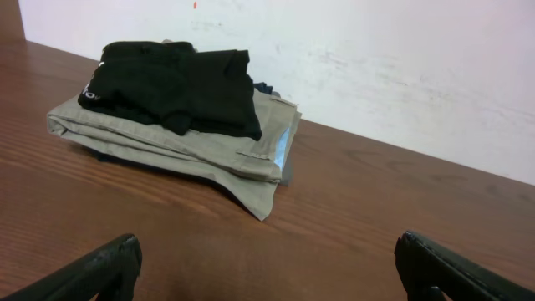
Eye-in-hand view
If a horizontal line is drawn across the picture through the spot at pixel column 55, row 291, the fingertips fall above it.
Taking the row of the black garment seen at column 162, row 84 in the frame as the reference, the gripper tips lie below it.
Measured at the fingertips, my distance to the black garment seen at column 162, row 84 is 0.292 m.
